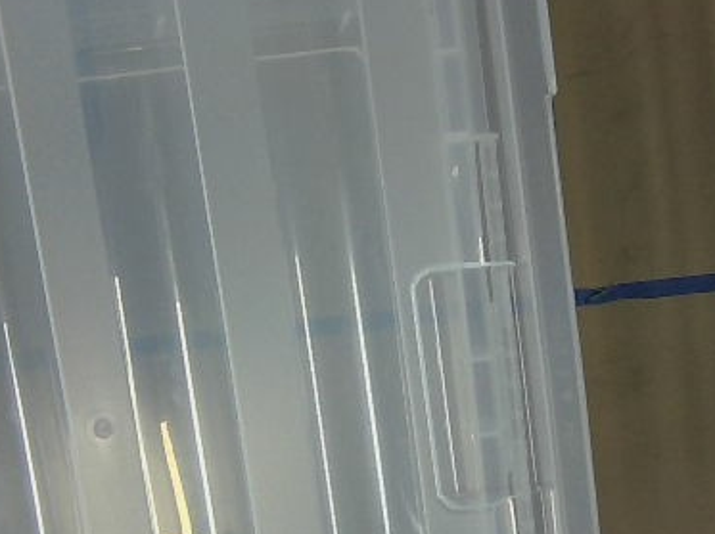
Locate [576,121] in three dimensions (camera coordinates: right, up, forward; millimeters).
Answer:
(116, 77, 466)

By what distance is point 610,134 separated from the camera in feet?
1.526

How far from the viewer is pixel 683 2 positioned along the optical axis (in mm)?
454

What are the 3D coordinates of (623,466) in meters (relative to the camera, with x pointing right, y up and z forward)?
(0.148, -0.111, 0.484)

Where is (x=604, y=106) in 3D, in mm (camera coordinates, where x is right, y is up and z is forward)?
(131, 85, 464)

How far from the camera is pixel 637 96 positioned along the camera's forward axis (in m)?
0.462

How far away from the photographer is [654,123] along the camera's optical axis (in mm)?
462

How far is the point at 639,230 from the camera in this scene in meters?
0.469

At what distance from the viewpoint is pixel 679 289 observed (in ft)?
1.542

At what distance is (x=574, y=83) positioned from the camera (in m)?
0.464

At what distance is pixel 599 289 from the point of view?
47.4 centimetres

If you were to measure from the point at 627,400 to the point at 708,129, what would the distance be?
6.03 inches

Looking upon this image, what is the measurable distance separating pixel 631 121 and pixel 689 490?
207 millimetres

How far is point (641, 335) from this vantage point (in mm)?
475
